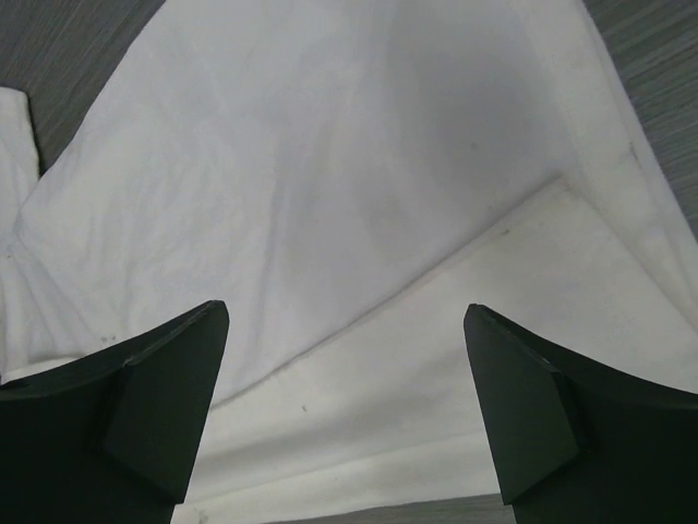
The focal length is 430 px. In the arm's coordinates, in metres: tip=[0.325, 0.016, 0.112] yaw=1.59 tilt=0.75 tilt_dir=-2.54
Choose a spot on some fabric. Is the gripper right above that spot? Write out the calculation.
Fabric: at (285, 161)
Where the gripper would land: (425, 254)
Offset right in the image ≈ -0.088 m
Offset up in the image ≈ 0.047 m
Image right, in the arm's axes = (cos(yaw), sin(yaw)) = (cos(1.59), sin(1.59)) = (-0.019, 1.000)
Image up, in the arm's axes = (-sin(yaw), cos(yaw)) = (-1.000, -0.019)
Move = offset right · image right + offset up · image up = -0.088 · (-0.019, 1.000) + 0.047 · (-1.000, -0.019) = (-0.045, -0.089) m
Target = tip + move = (0.325, 0.016) + (-0.045, -0.089) = (0.280, -0.073) m
Length of the move = √((-0.045)² + (-0.089)²) = 0.100 m
Lined up (within 0.02 m)? 0.100 ≥ 0.02, so no
